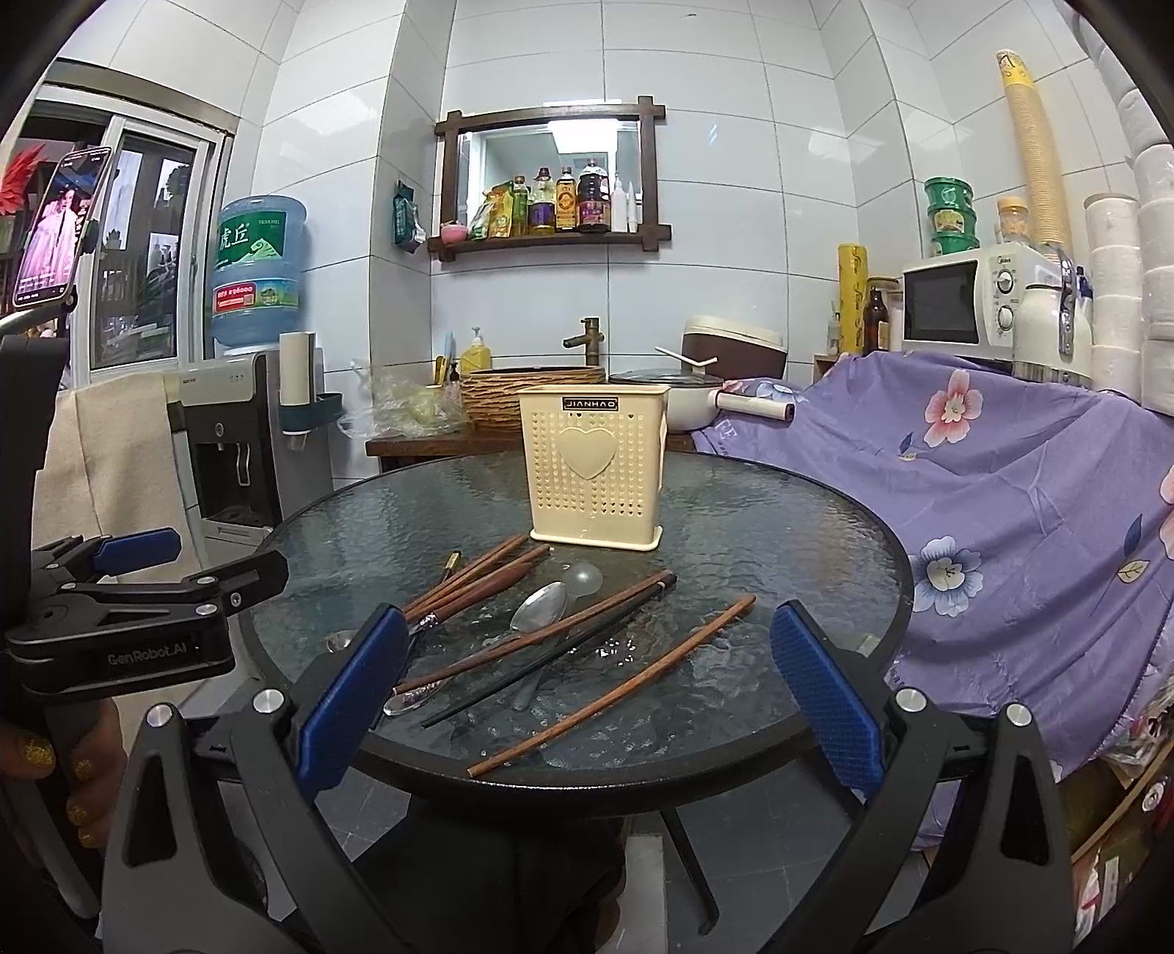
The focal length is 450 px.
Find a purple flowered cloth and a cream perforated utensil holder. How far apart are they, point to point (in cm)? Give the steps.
Purple flowered cloth: at (907, 432), depth ≈ 76.8 cm
Cream perforated utensil holder: at (593, 439), depth ≈ 42.3 cm
Difference in the image plane ≈ 66.6 cm
Depth difference = 76.8 − 42.3 = 34.5 cm
Total distance = √(difference in the image plane² + depth difference²) = √(66.6² + 34.5²) = 75.0 cm
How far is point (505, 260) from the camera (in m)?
1.343
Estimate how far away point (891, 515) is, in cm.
62.1
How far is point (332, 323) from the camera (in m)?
1.028
